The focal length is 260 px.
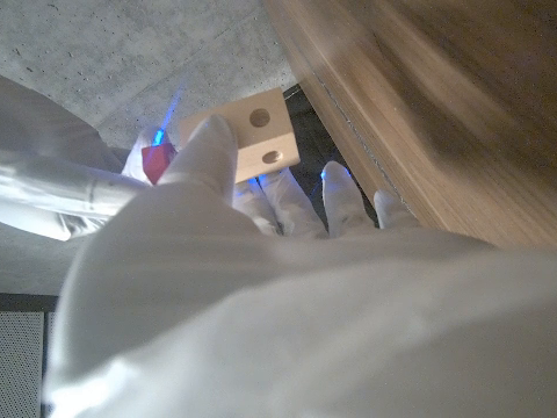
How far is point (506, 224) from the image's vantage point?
0.466 feet

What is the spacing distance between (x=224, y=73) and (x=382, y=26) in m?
0.738

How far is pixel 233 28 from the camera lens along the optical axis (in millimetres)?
738

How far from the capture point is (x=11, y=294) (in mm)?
1303

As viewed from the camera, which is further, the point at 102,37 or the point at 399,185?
the point at 102,37

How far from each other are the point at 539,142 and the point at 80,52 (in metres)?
0.883

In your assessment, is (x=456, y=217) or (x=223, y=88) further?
(x=223, y=88)

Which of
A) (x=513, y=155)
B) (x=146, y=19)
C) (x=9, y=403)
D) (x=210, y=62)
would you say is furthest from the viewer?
(x=9, y=403)

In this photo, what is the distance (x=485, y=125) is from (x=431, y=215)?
148 mm

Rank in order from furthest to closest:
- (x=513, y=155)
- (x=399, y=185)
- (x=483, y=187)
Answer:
(x=399, y=185) > (x=483, y=187) > (x=513, y=155)

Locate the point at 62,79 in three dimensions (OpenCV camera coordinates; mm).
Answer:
(-535, -296, 713)

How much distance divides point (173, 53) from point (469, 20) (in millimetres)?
796

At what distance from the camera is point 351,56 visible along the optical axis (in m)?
0.264

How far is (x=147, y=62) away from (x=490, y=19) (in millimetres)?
826

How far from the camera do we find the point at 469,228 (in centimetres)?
18.7

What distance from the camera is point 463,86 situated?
126 mm

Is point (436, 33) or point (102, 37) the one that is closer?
point (436, 33)

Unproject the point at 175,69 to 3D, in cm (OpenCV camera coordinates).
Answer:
(-28.5, -36.2, 77.5)

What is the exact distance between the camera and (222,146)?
10.1cm

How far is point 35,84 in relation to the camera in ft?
2.313

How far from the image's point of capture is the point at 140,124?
2.851 feet

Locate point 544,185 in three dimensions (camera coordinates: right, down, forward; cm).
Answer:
(11.8, -1.0, 10.3)

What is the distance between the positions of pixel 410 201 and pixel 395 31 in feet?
0.612
